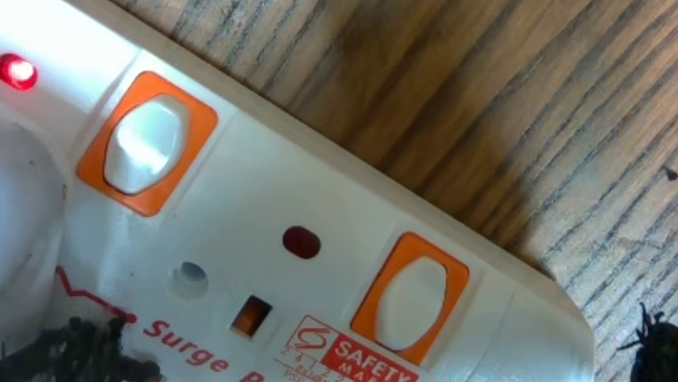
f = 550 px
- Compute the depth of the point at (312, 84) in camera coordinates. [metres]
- 0.11m.
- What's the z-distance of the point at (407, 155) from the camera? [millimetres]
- 117mm.
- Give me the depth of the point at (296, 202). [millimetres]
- 100mm.
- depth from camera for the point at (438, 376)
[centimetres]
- 11cm.
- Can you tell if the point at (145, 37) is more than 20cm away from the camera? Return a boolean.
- False
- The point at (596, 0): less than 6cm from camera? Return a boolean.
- False
